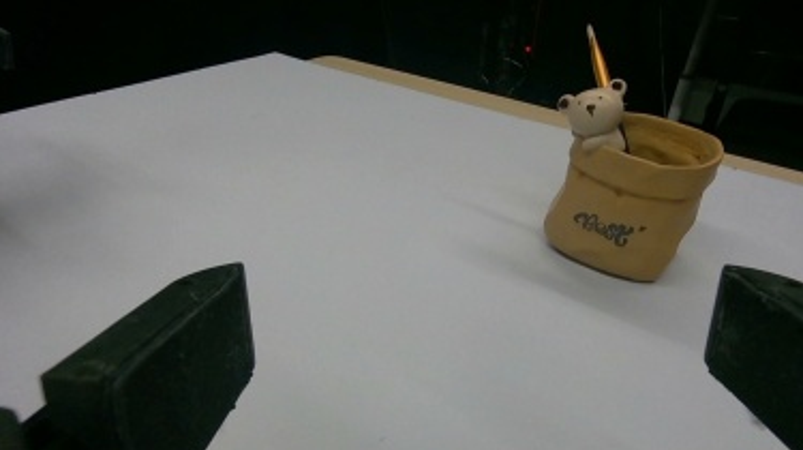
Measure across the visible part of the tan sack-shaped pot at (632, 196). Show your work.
Real span ≈ 7.1 cm
Edges: (573, 140), (703, 190)
Apparent span = √((703 − 573)² + (190 − 140)²) = 139 px
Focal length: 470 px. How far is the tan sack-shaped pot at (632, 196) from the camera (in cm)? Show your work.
Depth = focal length × real span / apparent span = 470 × 7.1 / 139 = 24.0 cm
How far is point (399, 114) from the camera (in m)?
0.486
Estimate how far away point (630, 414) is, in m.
0.204
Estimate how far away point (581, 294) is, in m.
0.266
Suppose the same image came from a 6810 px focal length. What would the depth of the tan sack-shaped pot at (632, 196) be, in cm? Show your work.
Depth = focal length × real span / apparent span = 6810 × 7.1 / 139 = 347.8 cm
